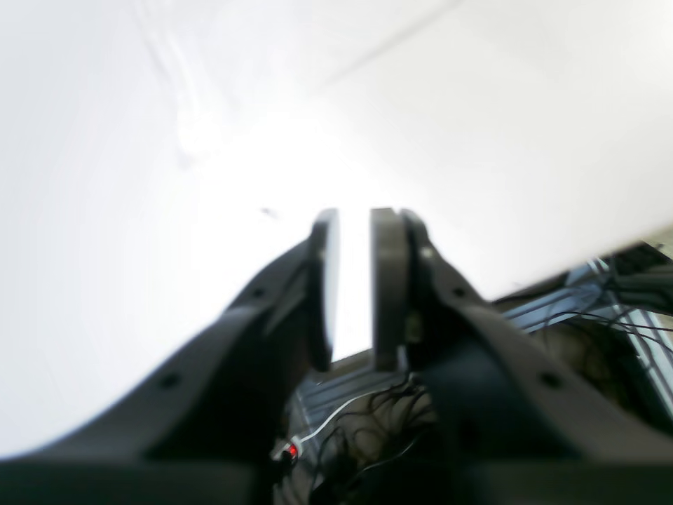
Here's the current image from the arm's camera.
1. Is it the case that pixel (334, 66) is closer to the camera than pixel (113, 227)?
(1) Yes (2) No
1
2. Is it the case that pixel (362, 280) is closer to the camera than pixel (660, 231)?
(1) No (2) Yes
1
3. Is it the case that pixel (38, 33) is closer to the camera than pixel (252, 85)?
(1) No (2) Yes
1
